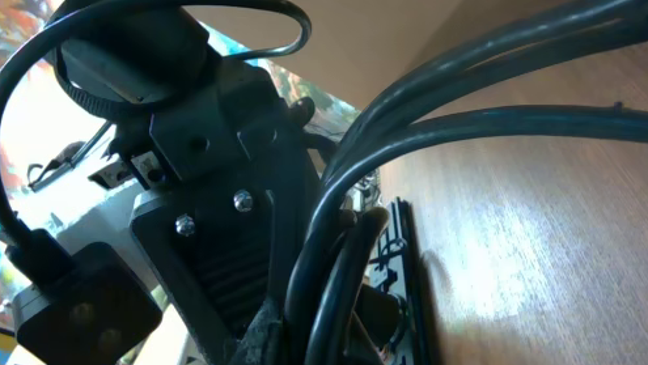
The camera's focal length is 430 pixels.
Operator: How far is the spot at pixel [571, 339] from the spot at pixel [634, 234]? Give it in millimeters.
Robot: 98 millimeters
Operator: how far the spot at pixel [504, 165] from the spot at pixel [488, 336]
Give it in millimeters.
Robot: 197 millimeters
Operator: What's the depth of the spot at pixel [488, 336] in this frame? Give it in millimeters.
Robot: 420 millimeters
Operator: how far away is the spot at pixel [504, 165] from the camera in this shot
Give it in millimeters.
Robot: 504 millimeters
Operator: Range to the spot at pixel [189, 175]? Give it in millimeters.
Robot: 160 millimeters
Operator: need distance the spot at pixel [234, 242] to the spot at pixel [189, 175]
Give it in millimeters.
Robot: 31 millimeters
